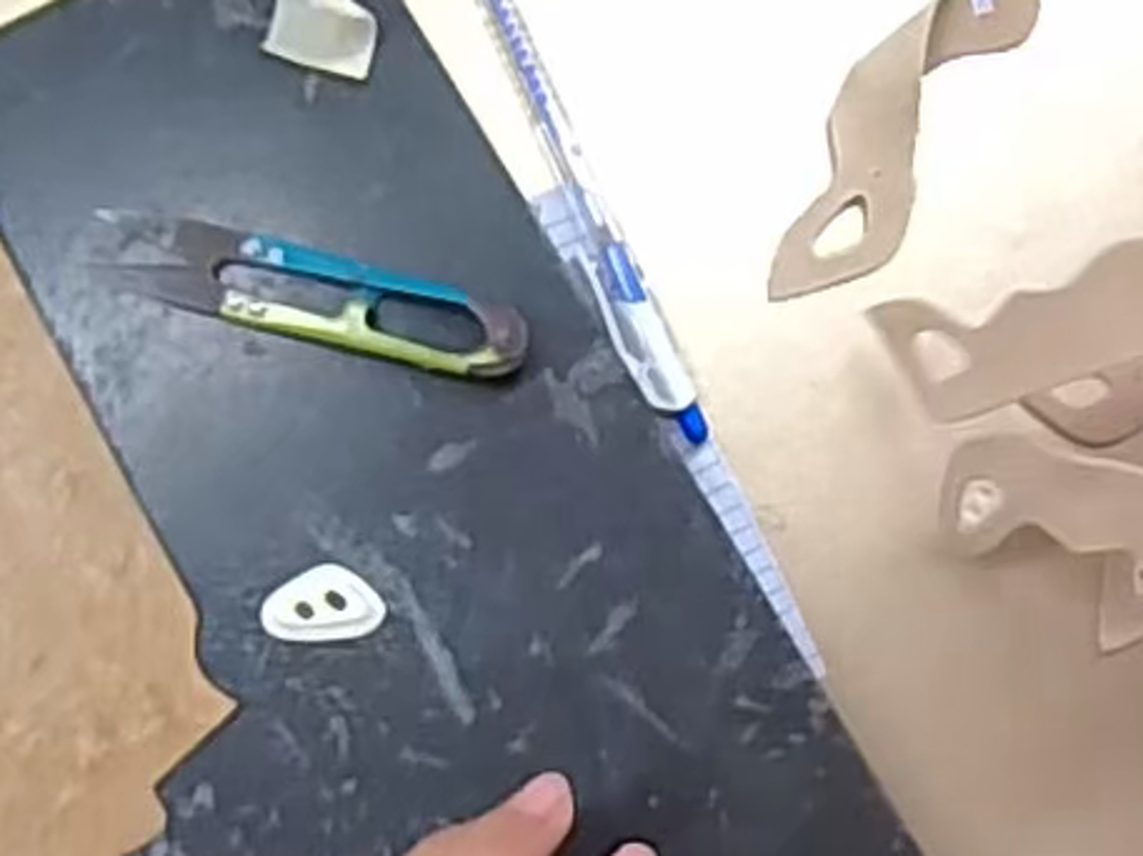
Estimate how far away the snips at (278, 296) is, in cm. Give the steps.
Edges: (86, 241), (528, 349)
Real span ≈ 10.4 cm
Span in the image = sqrt((528 - 86)^2 + (349 - 241)^2) = 455 px
Focal length ≈ 1540 px
Distance = focal length * real span / span in the image = 1540 * 10.4 / 455 = 35.2 cm
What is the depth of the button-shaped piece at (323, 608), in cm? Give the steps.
Edges: (258, 614), (387, 605)
Real span ≈ 2.9 cm
Span in the image = sqrt((387 - 258)^2 + (614 - 605)^2) = 129 px
Distance = focal length * real span / span in the image = 1540 * 2.9 / 129 = 34.6 cm
